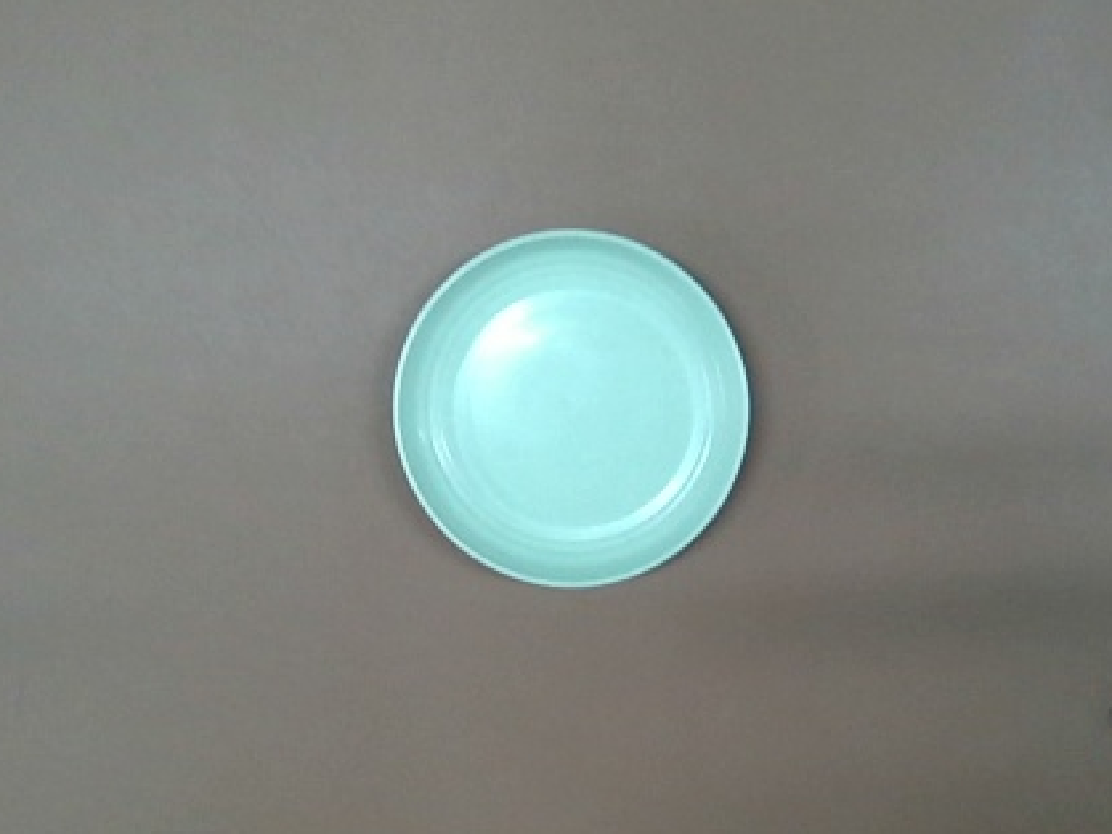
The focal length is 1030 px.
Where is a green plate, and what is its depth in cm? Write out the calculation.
Pixel: (571, 378)
Endpoints: (394, 409), (747, 409)
Apparent span = 747 - 394 = 353 px
Real span ~ 19.8 cm
Depth = focal length * real span / apparent span = 1030 * 19.8 / 353 = 57.8 cm
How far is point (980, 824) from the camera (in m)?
0.636
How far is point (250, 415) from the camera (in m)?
0.609
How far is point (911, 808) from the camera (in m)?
0.636
